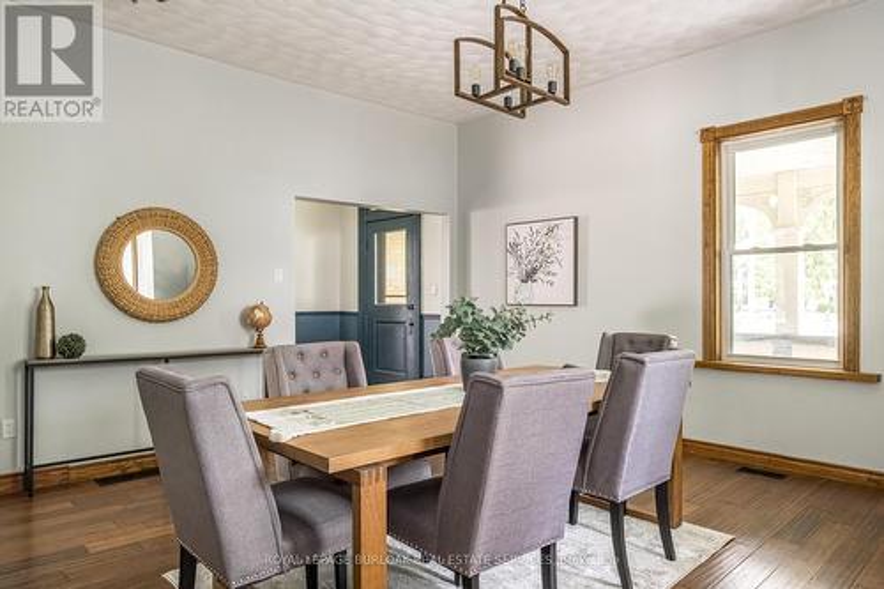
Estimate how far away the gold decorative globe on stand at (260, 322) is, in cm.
434.8
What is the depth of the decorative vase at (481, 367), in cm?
259.4
